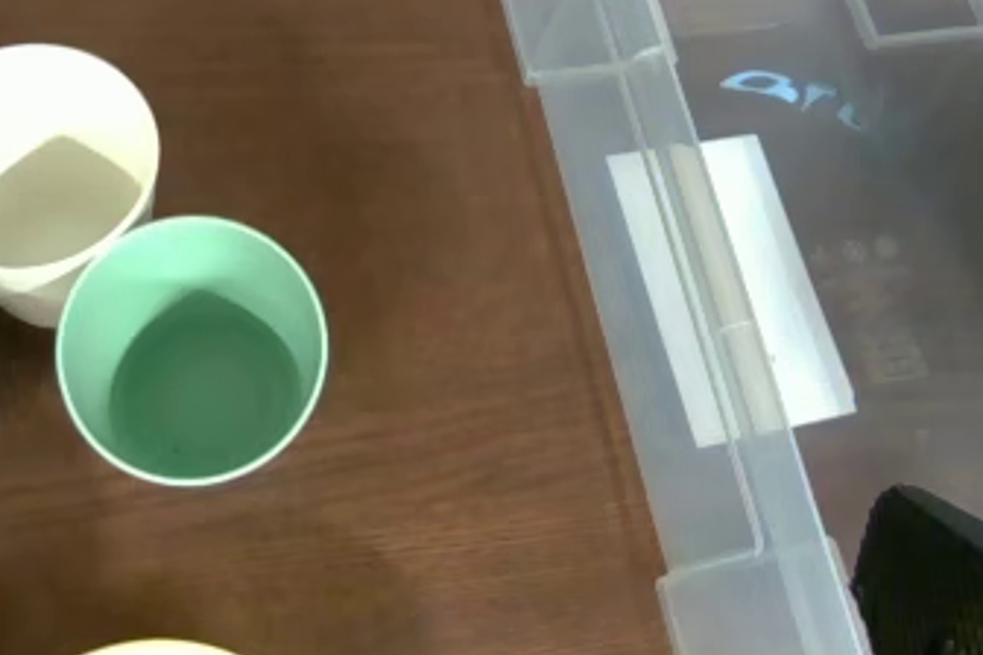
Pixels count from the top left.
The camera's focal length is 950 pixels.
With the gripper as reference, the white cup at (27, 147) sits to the left.
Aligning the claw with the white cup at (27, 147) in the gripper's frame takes 5.4 in to the left and 2.2 in down.
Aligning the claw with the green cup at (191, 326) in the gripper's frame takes 3.2 in to the left and 4.6 in down.
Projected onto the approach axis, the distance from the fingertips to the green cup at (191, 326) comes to 8.6 in.
